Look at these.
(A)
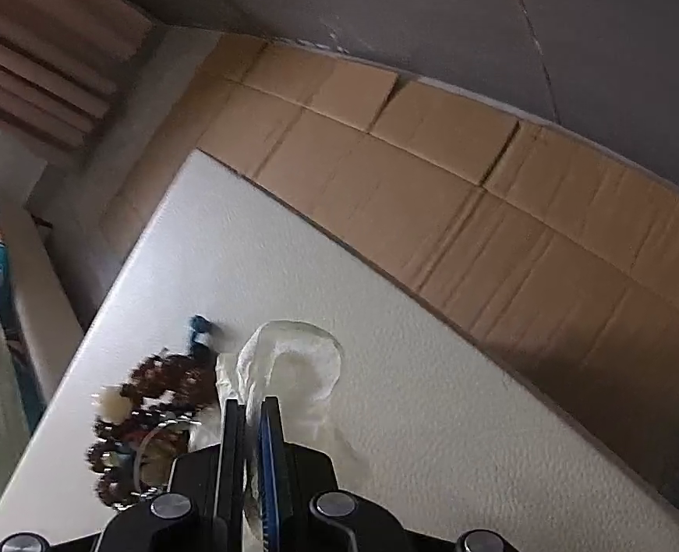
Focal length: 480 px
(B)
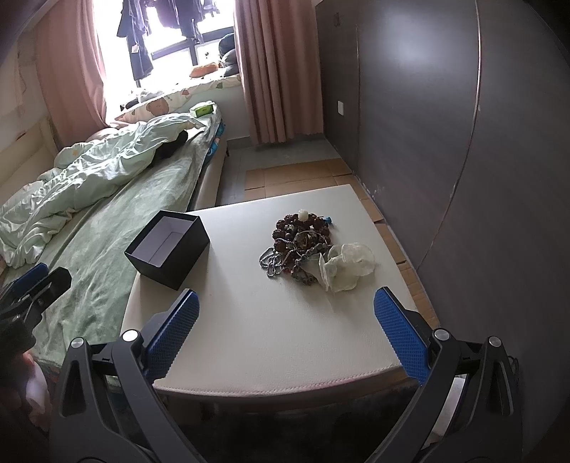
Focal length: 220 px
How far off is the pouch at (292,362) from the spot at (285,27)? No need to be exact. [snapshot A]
1.00 metres

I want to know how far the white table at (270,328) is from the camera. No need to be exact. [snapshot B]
0.26 metres

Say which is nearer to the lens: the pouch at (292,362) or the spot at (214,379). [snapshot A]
the pouch at (292,362)

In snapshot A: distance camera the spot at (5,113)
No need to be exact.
1.18 metres

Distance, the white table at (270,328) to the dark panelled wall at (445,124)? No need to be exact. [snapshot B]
0.68 metres

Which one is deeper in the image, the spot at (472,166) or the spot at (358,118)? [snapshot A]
the spot at (358,118)

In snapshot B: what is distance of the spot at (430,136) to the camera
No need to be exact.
0.54 metres

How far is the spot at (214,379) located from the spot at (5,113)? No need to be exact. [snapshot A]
1.48 metres

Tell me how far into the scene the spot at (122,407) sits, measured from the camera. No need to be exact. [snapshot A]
0.21 metres

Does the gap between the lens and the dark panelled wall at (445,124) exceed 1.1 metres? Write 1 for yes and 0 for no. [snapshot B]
0

